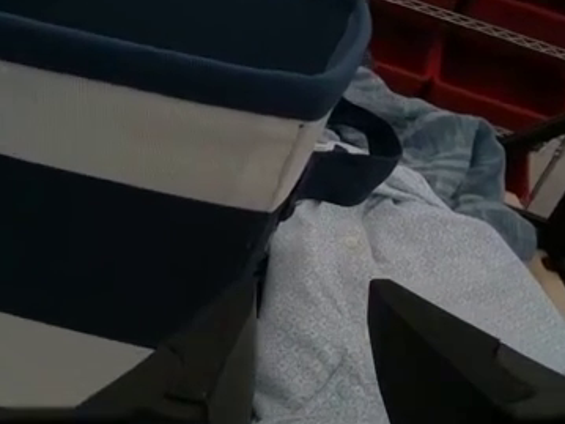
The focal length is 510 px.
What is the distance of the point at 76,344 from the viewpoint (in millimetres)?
171

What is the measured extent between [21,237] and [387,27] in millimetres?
2088

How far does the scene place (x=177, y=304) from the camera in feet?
0.51

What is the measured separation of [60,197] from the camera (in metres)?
0.13

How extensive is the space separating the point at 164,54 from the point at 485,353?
0.273ft

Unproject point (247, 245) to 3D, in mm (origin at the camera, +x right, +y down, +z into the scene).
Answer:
(-9, 9, 138)

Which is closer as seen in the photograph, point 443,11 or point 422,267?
point 422,267

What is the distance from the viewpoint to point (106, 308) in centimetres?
15.8

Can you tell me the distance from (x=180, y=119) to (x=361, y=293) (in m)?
0.28

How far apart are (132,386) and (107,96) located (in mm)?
71

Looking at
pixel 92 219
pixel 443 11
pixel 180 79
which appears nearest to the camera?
pixel 180 79

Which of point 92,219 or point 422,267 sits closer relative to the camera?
point 92,219

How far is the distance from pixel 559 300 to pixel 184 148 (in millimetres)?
607

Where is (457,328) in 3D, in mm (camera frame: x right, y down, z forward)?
(28, 19, 82)

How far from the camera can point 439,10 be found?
6.053ft

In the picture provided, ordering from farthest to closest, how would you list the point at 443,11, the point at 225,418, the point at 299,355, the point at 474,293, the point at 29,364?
the point at 443,11
the point at 474,293
the point at 299,355
the point at 29,364
the point at 225,418

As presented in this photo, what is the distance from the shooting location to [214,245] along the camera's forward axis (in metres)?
0.14

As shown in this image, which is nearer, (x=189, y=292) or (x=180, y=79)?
(x=180, y=79)

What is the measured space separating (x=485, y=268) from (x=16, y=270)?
14.16 inches

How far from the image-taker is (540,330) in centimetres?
38.5

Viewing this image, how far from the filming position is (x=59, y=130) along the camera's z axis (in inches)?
4.64

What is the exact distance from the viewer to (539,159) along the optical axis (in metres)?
2.16

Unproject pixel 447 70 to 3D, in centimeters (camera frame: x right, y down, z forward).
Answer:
(64.3, -55.3, 200.9)
